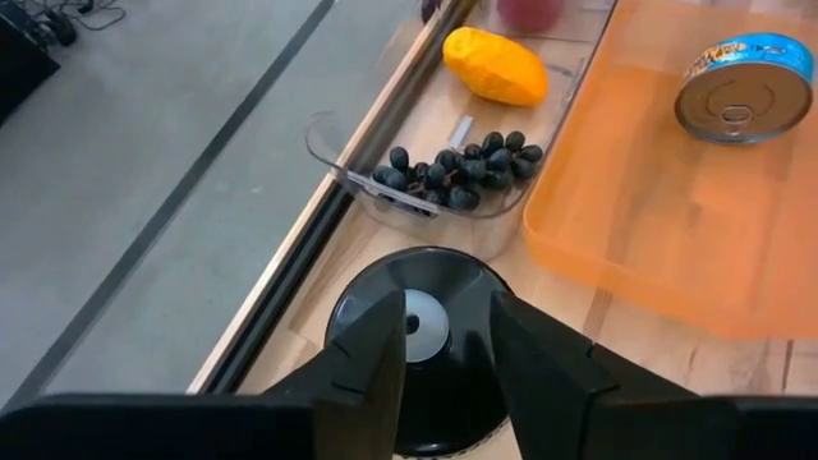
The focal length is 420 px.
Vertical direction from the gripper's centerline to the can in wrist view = up
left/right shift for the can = right: 24.5cm
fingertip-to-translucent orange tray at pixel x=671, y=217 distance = 31.0cm
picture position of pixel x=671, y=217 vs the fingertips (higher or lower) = higher
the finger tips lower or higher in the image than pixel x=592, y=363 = higher
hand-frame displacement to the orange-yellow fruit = right: 7.0cm, up: 6.7cm, forward: 30.9cm
